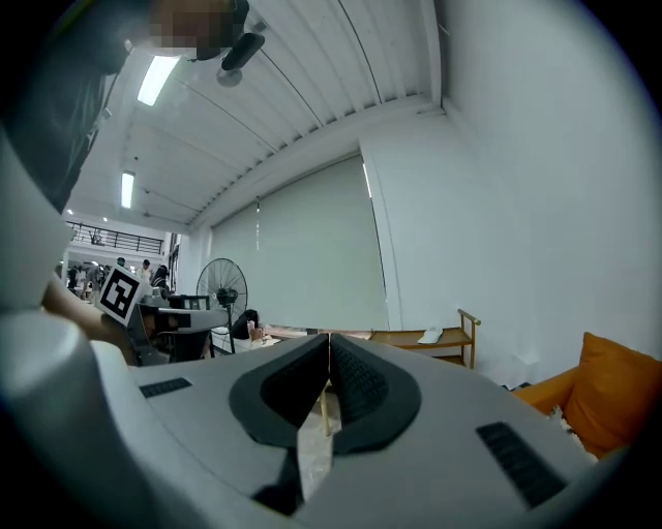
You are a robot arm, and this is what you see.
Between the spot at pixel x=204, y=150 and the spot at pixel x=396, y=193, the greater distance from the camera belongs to the spot at pixel x=204, y=150.
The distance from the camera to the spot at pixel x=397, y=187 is 1.22 m.
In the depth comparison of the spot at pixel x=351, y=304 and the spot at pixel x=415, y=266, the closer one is the spot at pixel x=415, y=266.
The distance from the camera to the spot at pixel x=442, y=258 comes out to 1.02 m.
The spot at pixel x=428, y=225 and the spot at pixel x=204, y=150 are 2.71 m apart.
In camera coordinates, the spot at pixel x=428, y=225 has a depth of 1.08 m.
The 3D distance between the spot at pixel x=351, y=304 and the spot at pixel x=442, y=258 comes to 0.87 m.
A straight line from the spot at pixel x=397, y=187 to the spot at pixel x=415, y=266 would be 0.68 m long.
